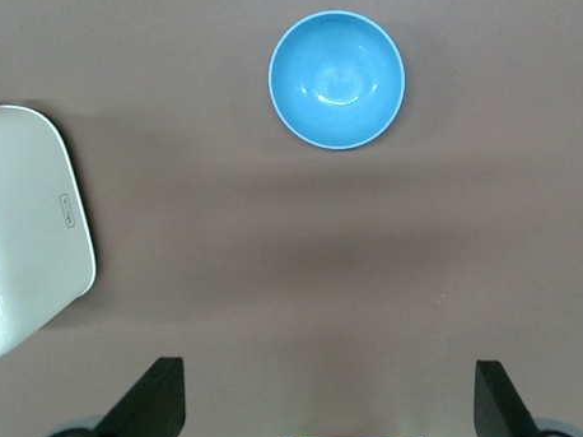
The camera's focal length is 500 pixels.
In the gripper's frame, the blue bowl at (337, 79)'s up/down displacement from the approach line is 14.1 cm up.
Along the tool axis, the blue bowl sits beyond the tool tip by 37.7 cm.
